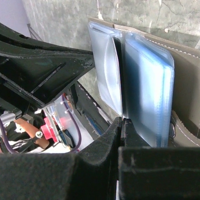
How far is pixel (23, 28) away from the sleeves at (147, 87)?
About 64.7 cm
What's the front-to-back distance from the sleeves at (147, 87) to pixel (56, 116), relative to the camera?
About 95.0 cm
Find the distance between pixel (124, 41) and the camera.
About 13.8 cm
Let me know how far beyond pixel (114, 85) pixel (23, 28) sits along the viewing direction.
About 47.8 cm
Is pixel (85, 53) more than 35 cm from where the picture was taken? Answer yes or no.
No
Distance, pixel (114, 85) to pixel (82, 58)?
About 5.7 cm
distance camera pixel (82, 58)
About 20.3 cm
